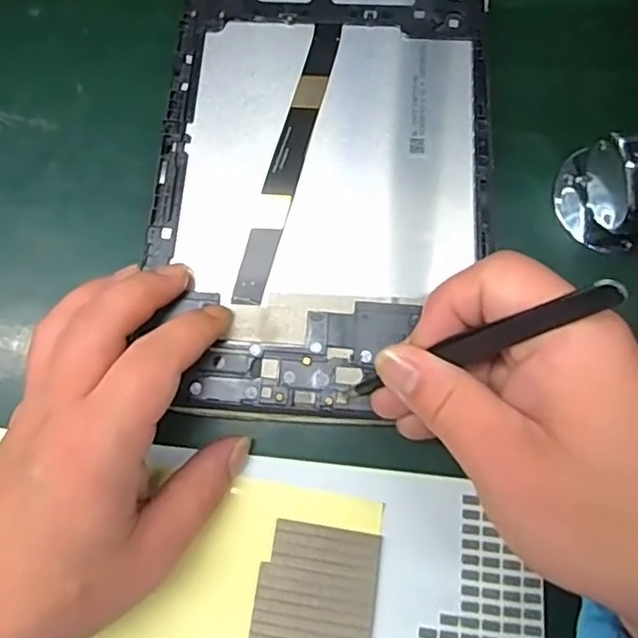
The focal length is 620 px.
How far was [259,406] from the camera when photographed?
0.866 feet

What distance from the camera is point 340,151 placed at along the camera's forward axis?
278 mm

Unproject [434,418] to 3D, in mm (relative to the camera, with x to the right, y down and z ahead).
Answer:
(38, 30, 216)

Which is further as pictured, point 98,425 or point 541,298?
point 98,425

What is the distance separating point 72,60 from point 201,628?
0.913ft

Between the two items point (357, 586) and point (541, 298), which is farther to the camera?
point (357, 586)

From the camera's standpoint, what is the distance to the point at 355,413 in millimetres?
261

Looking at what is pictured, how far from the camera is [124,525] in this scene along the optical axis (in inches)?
9.04

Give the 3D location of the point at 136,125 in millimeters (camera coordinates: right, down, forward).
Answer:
(-94, -101, 303)

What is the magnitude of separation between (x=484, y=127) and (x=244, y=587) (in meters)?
0.22

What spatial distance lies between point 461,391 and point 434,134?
0.13 m

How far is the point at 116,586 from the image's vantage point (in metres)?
0.23

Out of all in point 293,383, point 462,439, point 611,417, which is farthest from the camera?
point 293,383

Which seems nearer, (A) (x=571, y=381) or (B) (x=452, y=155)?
(A) (x=571, y=381)

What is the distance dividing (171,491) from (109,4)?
0.26 meters

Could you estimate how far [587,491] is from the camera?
0.638 ft

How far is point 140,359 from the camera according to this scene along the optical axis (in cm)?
23.2

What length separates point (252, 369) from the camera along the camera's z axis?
0.27m

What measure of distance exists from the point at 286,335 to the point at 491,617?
0.449 ft

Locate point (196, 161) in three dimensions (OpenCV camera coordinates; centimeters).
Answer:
(-5.8, -7.5, 28.1)

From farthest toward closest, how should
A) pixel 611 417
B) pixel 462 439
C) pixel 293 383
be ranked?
pixel 293 383 → pixel 462 439 → pixel 611 417

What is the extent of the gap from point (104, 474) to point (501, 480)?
129 millimetres

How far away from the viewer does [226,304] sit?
27.2cm
